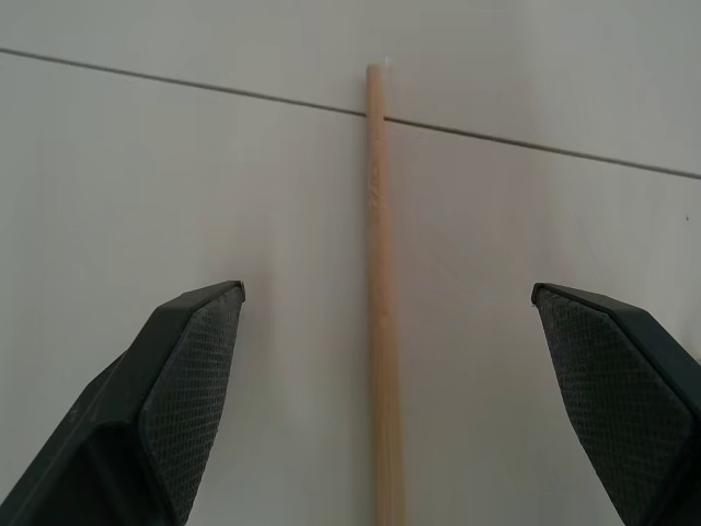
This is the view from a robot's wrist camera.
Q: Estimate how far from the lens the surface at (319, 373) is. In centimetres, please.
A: 10.4 centimetres
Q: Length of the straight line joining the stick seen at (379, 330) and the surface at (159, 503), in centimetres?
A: 6.1 centimetres
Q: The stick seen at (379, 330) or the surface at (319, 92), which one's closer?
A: the stick seen at (379, 330)
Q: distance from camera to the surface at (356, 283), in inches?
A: 4.4 inches
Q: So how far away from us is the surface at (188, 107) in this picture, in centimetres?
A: 12.8 centimetres
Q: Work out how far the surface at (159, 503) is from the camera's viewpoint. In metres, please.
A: 0.062 metres
